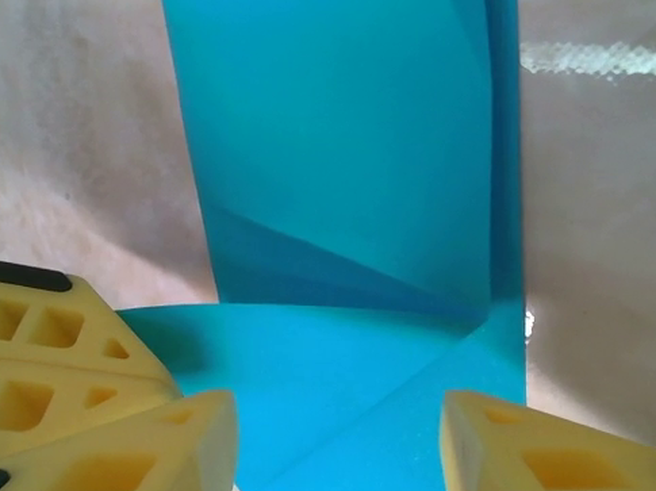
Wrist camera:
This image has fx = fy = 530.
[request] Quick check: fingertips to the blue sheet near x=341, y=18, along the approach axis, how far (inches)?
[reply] Around 2.0 inches to go.
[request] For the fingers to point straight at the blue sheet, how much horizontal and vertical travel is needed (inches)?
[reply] I'd say 0.0 inches to the right and 2.4 inches up.
